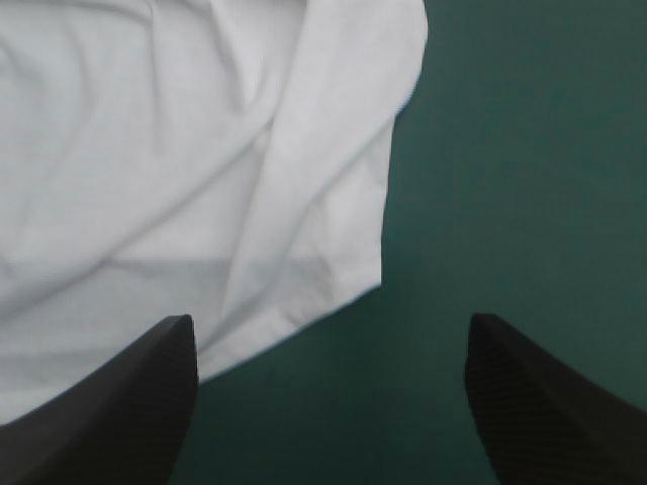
- Need the left-right offset of the white T-shirt at (x=196, y=146) wrt the fingertips.
(1) left 8.3 cm
(2) right 8.3 cm
- 1
- Tell me whether the jaws would still fall short of the white T-shirt at (x=196, y=146) once pushed 50 cm along their axis.
(1) No
(2) Yes
- 1
